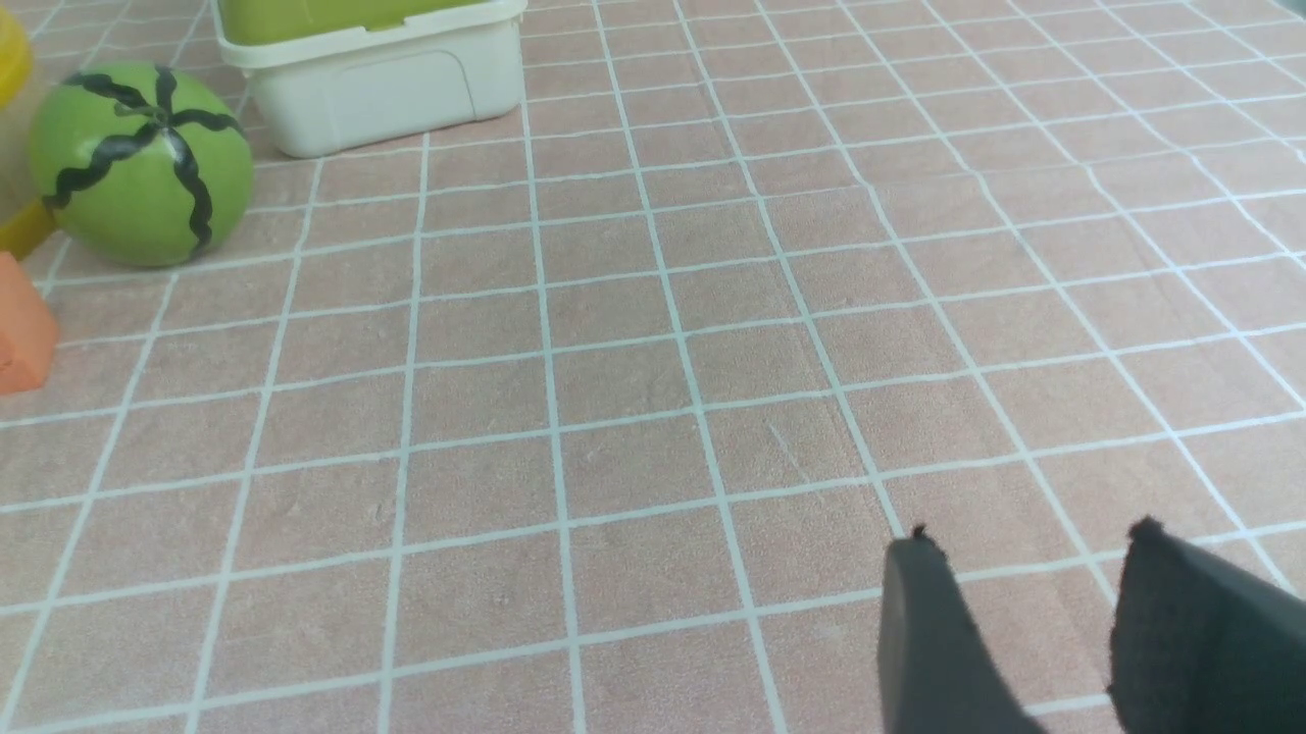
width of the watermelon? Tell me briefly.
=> Best guess: 7.8 centimeters.
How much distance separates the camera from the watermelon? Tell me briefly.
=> Roughly 35.0 centimeters from the viewpoint.
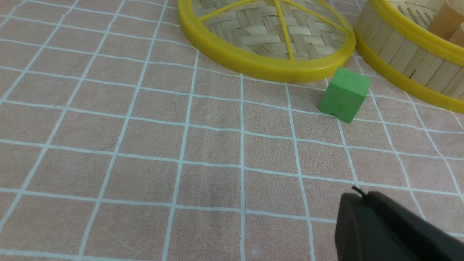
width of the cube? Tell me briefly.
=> Best guess: 3.5 centimeters.
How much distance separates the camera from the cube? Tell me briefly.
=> Roughly 30.6 centimeters from the viewpoint.
